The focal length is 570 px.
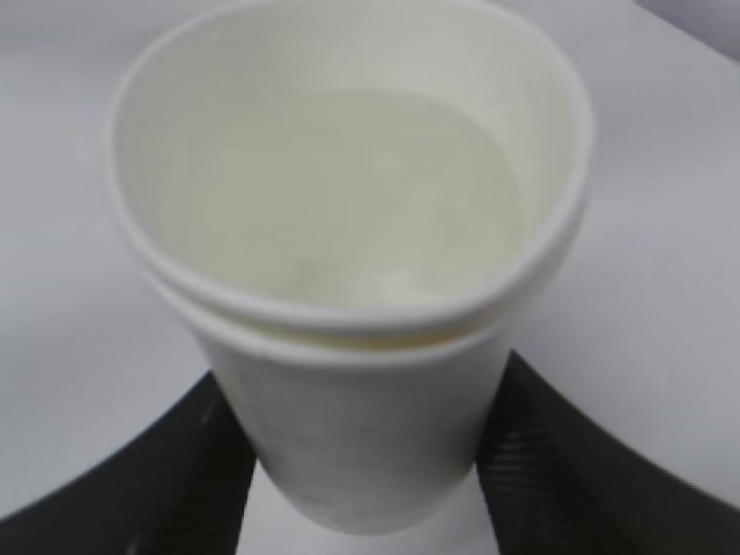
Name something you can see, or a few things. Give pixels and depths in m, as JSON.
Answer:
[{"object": "cup", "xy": [359, 382], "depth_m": 0.067}]

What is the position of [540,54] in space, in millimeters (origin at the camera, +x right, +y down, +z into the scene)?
(23, -28, 78)

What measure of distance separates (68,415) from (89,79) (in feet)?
0.682

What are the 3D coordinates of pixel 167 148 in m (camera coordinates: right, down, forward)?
(-0.031, -0.016, 0.086)

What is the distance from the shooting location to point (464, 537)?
0.169m

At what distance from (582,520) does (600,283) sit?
0.178 m

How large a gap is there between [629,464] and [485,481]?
41 millimetres

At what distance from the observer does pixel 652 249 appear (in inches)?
9.40

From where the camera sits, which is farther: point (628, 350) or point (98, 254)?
point (98, 254)

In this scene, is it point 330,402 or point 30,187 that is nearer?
point 330,402

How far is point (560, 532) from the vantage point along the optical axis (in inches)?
2.82

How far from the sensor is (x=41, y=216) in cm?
25.5

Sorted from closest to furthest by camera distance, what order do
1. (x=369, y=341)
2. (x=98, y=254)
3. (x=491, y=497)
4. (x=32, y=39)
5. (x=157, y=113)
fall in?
(x=369, y=341), (x=157, y=113), (x=491, y=497), (x=98, y=254), (x=32, y=39)

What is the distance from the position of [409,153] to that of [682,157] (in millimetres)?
219

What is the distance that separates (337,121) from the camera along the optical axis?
10.6cm

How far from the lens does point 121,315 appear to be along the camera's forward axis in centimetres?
22.1

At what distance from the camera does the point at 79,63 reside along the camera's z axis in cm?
33.3

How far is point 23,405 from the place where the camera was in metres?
0.198
